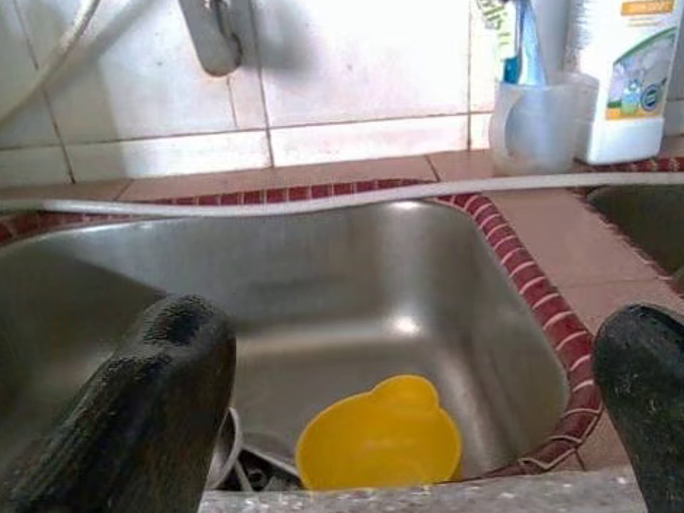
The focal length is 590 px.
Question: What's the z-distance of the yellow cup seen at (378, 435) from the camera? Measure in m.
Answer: The z-distance from the camera to the yellow cup seen at (378, 435) is 0.394 m.

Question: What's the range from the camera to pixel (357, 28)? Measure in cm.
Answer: The depth of pixel (357, 28) is 52.0 cm.

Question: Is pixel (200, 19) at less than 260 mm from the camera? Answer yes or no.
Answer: No

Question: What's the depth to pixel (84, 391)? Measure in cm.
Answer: The depth of pixel (84, 391) is 7.2 cm.

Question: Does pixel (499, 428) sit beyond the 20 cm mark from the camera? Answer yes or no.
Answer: Yes

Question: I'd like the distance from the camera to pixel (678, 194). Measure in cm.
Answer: The depth of pixel (678, 194) is 48.5 cm.

